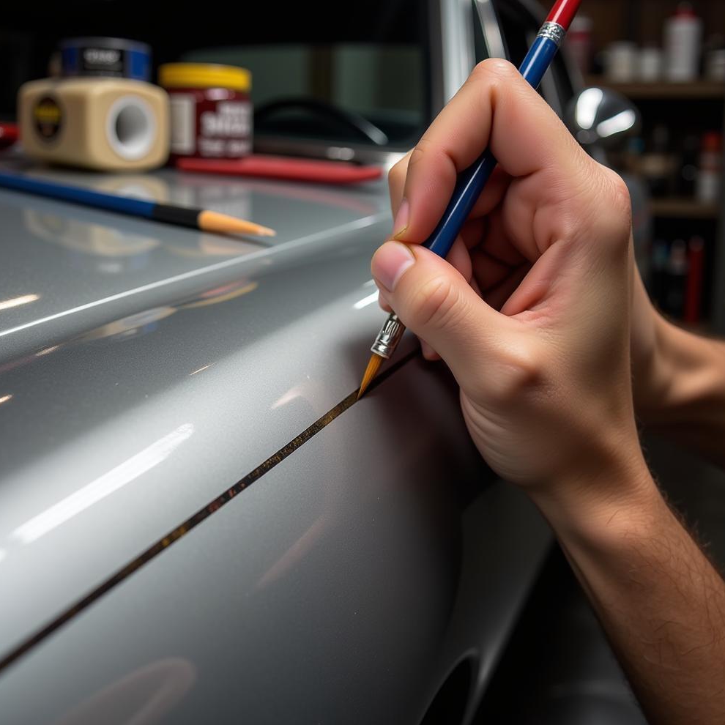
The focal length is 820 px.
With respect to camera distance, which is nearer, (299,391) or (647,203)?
(299,391)

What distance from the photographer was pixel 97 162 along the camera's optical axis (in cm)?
90

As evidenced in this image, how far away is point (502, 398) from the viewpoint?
0.41 metres

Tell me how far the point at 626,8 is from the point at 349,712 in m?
3.49

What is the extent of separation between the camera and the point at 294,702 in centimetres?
33

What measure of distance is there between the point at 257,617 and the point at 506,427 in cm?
18

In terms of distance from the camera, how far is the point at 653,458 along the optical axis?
1.58 metres

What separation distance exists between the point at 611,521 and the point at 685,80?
9.76 ft

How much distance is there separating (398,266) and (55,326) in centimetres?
17

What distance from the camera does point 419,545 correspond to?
0.43 m

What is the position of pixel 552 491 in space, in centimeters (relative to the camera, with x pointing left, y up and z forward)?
(-11, -7, 47)

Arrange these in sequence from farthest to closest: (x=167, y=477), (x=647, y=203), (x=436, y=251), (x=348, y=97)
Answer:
(x=647, y=203) → (x=348, y=97) → (x=436, y=251) → (x=167, y=477)

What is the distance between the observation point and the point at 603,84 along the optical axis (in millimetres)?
3167

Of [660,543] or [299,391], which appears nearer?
[299,391]

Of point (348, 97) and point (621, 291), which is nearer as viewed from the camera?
point (621, 291)

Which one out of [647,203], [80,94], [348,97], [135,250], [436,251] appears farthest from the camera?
[647,203]

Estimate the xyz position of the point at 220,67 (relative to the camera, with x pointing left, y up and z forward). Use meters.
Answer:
(0.18, 0.37, 1.01)

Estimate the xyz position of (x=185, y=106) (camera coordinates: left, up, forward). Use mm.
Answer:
(220, 319, 1015)

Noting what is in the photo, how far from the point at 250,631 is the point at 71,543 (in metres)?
0.08

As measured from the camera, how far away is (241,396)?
357 mm

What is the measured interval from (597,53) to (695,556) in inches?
131

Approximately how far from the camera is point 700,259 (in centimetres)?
314

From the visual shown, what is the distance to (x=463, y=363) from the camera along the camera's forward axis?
41cm
